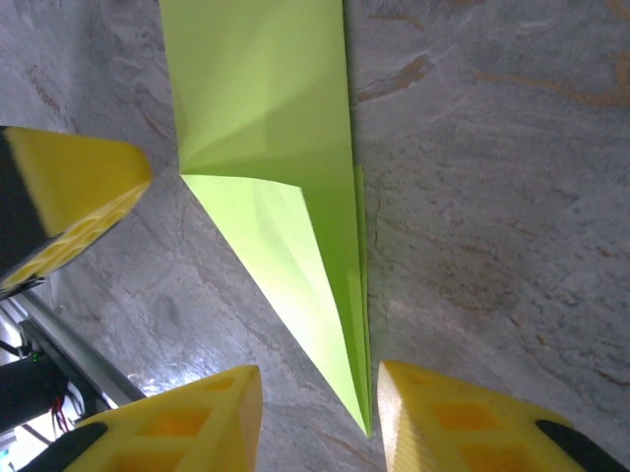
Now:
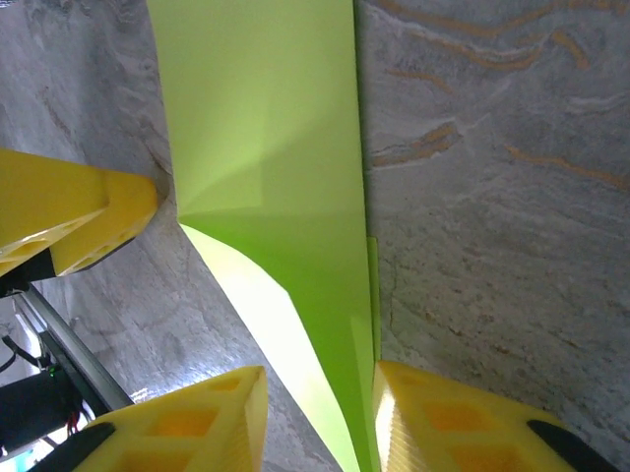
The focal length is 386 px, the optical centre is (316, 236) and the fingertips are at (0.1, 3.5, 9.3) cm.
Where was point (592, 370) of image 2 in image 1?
[542, 250]
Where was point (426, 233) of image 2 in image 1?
[405, 155]
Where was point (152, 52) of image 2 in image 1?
[149, 19]
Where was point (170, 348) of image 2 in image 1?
[163, 310]
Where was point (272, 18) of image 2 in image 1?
out of view
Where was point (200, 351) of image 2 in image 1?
[194, 306]
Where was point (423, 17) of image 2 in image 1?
out of view
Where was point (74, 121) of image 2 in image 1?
[64, 96]
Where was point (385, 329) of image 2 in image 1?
[371, 249]
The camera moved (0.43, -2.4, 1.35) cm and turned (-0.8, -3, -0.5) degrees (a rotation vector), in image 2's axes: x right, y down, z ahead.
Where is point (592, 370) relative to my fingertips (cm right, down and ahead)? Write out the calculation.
In image 1: (542, 250)
Lens distortion: small
Without the rotation = (542, 250) rotated by (0.8, 3, 0.5) degrees = (570, 247)
Parallax in y = 247 - 370 = -123 px
Pixels from centre = 247 - 236 = 11 px
Depth = (focal length * move down - pixels from centre * move ahead) / parallax = (386 * (-2.4) - 11 * 1.35) / (-123) = (-926.4 - 14.85) / (-123) = -941.25 / (-123) = 7.7 cm
Right of the camera = (x - centre x) * depth / focal length = (592 - 316) * 7.7 / 386 = 5.5 cm
Down from the camera = (y - centre y) * depth / focal length = (370 - 236) * 7.7 / 386 = 2.7 cm
Offset = (right, down, depth) - fingertips = (5.5, 2.7, 7.7) - (0.1, 3.5, 9.3) = (5.4, -0.8, -1.6) cm
Between the fingers? no
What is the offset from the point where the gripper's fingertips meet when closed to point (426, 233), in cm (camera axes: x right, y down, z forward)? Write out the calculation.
In image 1: (405, 155)
Lens distortion: small
Without the rotation = (405, 155) rotated by (0.8, 3, 0.5) degrees = (428, 149)
Parallax in y = 149 - 233 = -84 px
Pixels from centre = 149 - 236 = -87 px
Depth = (focal length * move down - pixels from centre * move ahead) / parallax = (386 * (-2.4) - (-87) * 1.35) / (-84) = (-926.4 - (-117.45)) / (-84) = -808.95 / (-84) = 9.6 cm
Right of the camera = (x - centre x) * depth / focal length = (426 - 316) * 9.6 / 386 = 2.7 cm
Down from the camera = (y - centre y) * depth / focal length = (233 - 236) * 9.6 / 386 = -0.1 cm
Offset = (right, down, depth) - fingertips = (2.7, -0.1, 9.6) - (0.1, 3.5, 9.3) = (2.6, -3.6, 0.3) cm
Between the fingers? no
